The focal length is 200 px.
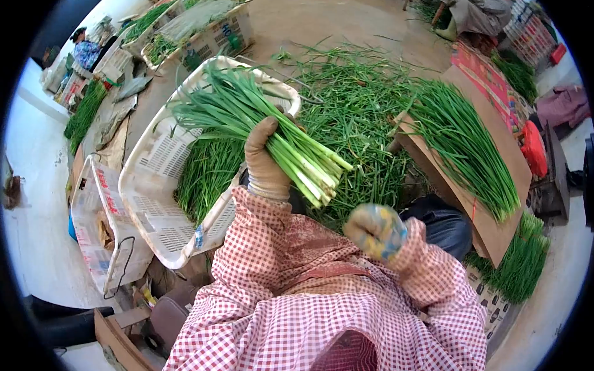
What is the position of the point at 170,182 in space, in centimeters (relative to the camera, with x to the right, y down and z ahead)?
(-63.4, -1.0, 82.8)

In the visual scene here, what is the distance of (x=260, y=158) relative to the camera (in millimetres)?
273

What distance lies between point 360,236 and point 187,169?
0.902m

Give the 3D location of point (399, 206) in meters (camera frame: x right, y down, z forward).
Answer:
(0.465, 0.095, 0.797)

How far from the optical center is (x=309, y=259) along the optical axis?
15.19 inches

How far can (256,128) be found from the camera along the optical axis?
25.5 cm

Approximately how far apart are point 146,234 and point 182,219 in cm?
28.3

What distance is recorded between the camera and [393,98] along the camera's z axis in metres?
0.841

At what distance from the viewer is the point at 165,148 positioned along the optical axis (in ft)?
2.360

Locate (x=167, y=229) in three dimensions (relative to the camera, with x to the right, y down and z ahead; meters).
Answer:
(-0.512, 0.174, 0.638)

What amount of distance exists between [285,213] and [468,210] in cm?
49.3

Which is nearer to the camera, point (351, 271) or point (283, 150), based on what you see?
point (283, 150)

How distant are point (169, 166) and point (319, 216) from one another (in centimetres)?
72.7

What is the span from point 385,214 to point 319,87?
87.0cm

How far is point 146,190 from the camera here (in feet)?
2.251

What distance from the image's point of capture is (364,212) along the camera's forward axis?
0.259 m

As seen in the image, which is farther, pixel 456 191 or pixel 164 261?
pixel 164 261

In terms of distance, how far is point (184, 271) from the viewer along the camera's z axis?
0.835m

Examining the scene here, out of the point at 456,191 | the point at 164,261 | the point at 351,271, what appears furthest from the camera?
the point at 164,261

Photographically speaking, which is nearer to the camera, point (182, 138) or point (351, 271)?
point (351, 271)

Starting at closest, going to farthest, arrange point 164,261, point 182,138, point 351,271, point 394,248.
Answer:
point 394,248
point 351,271
point 164,261
point 182,138

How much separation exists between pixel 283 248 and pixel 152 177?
29.98 inches

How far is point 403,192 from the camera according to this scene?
800mm
